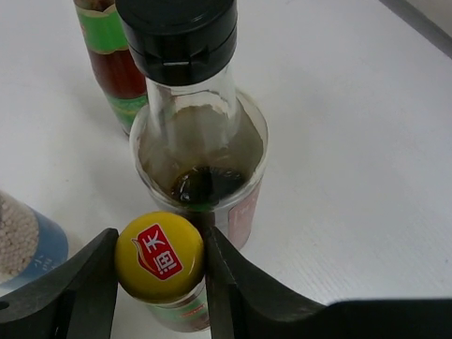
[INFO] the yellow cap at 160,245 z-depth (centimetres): 13
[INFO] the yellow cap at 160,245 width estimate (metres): 0.03
